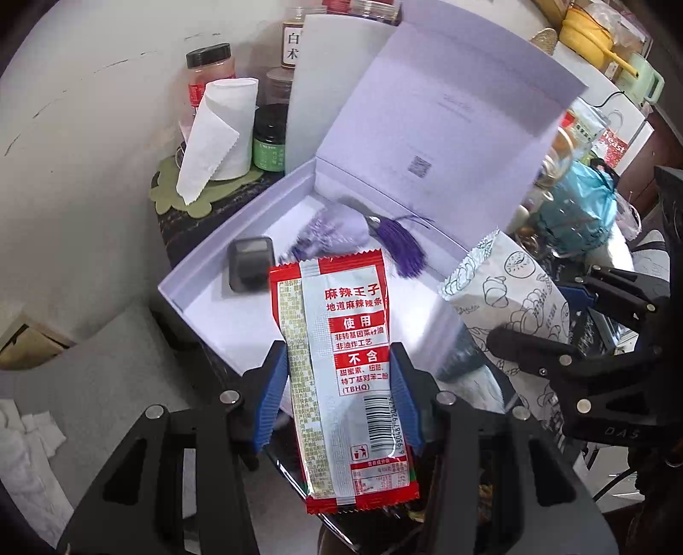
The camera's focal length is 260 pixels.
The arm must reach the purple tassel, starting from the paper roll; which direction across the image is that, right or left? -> right
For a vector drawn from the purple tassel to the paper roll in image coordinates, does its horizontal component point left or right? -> left
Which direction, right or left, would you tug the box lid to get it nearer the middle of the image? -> left
